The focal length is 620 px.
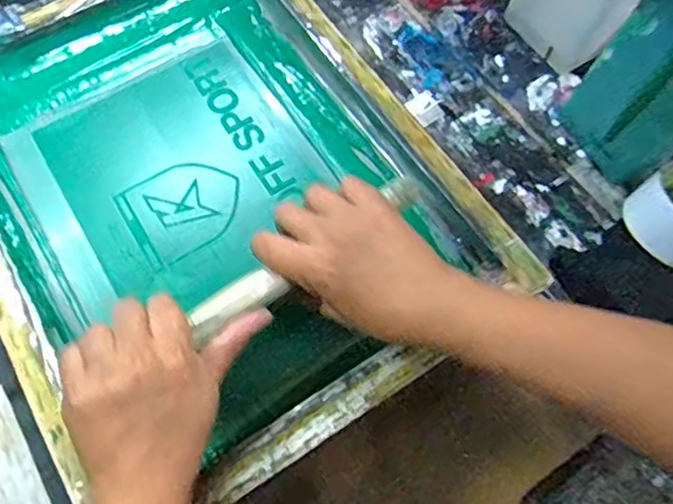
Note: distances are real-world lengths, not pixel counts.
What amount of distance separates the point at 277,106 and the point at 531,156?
0.256 metres

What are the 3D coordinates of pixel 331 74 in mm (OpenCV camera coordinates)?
(-6, -182, 619)

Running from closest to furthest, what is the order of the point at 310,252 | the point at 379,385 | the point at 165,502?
the point at 165,502, the point at 310,252, the point at 379,385

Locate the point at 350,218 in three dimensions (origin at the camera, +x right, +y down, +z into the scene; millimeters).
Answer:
(9, -24, 430)

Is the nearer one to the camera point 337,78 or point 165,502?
point 165,502

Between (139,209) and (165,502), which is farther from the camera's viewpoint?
(139,209)

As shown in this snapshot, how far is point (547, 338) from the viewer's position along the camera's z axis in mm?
403

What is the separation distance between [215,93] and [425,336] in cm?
34.8

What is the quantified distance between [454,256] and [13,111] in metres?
0.451

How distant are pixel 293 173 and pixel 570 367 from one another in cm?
30.3

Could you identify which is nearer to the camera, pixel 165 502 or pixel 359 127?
pixel 165 502

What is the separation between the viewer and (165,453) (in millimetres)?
377

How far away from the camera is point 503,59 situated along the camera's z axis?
644 mm

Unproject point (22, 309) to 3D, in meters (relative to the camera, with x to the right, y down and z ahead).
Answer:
(-0.249, 0.045, 0.477)

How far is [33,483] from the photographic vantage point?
0.474m

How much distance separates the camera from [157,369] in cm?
37.4

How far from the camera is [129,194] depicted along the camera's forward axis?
570mm

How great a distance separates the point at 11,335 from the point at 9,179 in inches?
6.66

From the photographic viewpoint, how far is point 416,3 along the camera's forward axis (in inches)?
26.40

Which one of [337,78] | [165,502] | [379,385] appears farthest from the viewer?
[337,78]

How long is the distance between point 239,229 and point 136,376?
218 mm

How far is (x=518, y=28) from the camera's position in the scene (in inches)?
26.38

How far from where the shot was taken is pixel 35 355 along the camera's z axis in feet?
1.537
